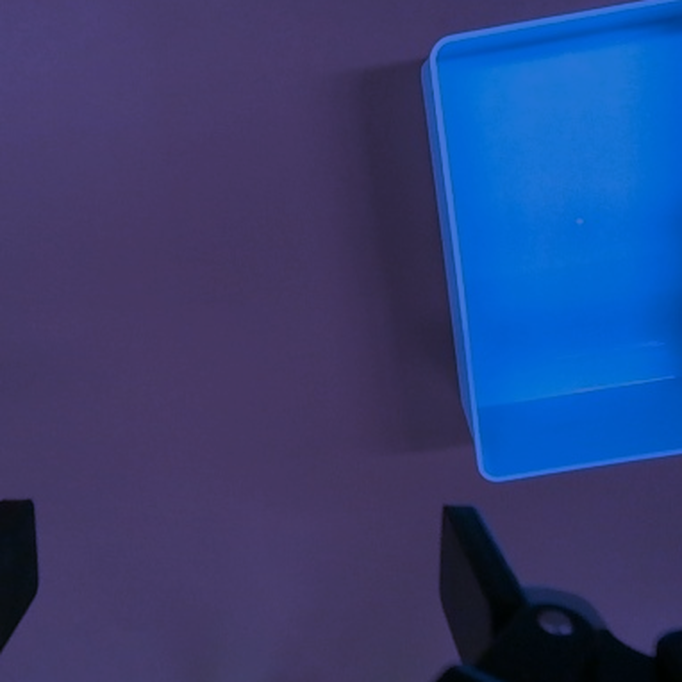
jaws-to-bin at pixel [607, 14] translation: Right 21.7 centimeters / up 18.9 centimeters / forward 29.6 centimeters.
